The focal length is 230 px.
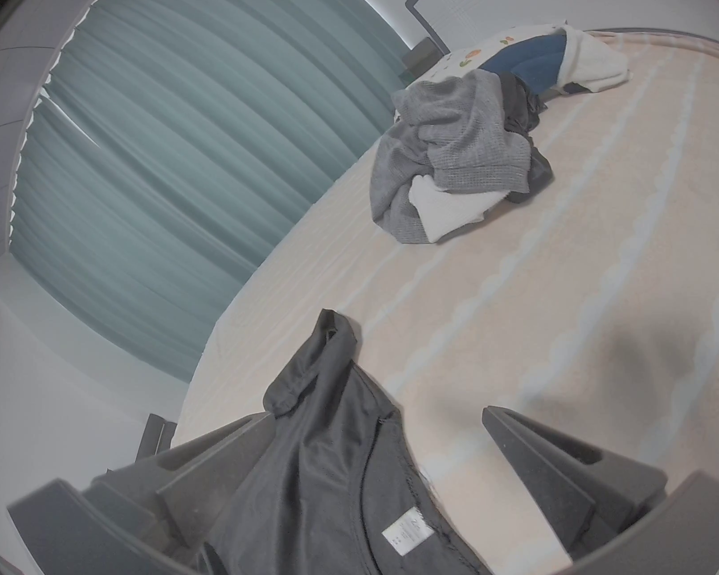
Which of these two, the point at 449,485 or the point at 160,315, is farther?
the point at 160,315

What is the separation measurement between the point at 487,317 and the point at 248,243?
1570mm

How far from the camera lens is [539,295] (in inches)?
5.31

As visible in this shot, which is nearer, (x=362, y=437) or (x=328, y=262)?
(x=362, y=437)

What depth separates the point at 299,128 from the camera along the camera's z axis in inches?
45.44

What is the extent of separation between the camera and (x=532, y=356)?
0.118 m

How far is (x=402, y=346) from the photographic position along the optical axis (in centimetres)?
20.0

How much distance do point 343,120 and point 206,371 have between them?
1438 mm

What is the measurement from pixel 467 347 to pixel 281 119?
1.473m

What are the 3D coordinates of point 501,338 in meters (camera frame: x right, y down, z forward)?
(0.098, 0.035, 0.139)

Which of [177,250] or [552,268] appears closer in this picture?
[552,268]

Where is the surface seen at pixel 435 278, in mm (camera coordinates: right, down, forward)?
(74, -10, 220)

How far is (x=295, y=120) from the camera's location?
3.697ft

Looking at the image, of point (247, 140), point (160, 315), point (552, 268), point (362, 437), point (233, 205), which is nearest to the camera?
point (552, 268)

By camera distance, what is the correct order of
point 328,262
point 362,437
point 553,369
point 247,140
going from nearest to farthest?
point 553,369, point 362,437, point 328,262, point 247,140

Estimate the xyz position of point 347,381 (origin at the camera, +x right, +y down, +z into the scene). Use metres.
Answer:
(-0.012, 0.089, 0.210)

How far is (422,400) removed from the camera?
0.508 ft

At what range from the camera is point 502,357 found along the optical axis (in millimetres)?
132

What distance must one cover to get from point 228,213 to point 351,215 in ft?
3.845

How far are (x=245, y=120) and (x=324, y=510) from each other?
158.2 cm

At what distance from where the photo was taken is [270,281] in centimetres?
76.6

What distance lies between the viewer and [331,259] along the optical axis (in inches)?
17.78

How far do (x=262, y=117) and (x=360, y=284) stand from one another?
4.402ft
